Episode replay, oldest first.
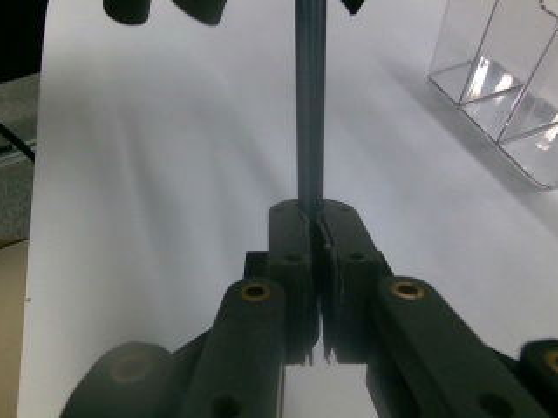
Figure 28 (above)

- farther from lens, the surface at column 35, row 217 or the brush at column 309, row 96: The surface at column 35, row 217
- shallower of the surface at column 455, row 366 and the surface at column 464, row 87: The surface at column 455, row 366
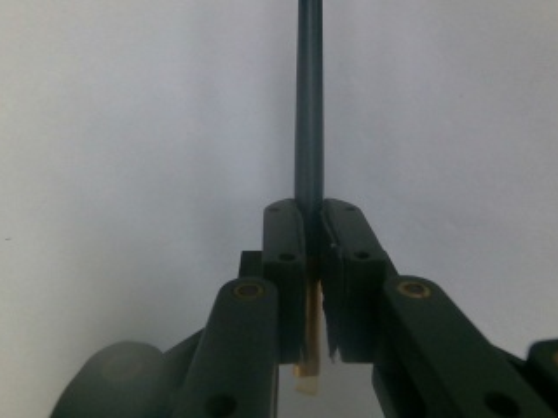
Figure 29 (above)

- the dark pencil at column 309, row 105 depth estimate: 0.10 m
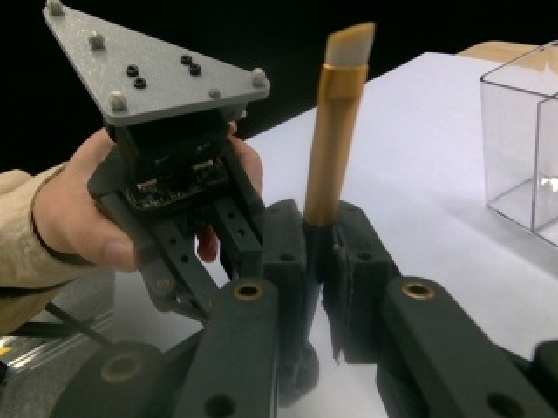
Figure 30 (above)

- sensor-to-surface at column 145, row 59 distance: 0.13 m
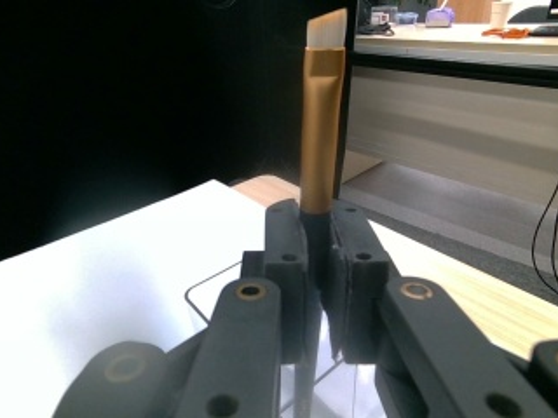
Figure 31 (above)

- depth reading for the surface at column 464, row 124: 1.27 m
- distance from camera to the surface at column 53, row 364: 0.30 m
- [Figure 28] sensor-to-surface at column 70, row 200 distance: 0.26 m
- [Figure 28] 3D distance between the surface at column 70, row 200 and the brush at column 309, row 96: 0.23 m
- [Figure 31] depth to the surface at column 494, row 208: 1.62 m
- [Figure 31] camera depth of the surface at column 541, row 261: 1.35 m
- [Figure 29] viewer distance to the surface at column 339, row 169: 0.13 m
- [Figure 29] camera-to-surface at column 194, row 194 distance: 0.13 m
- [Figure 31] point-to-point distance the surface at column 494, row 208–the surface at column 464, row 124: 0.54 m
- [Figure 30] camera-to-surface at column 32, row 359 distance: 1.35 m
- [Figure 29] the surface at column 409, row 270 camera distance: 0.13 m
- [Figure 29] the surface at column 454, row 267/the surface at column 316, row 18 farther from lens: The surface at column 454, row 267
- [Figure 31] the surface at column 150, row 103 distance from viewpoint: 0.85 m
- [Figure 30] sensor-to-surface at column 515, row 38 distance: 1.08 m
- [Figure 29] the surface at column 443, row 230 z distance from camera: 0.13 m
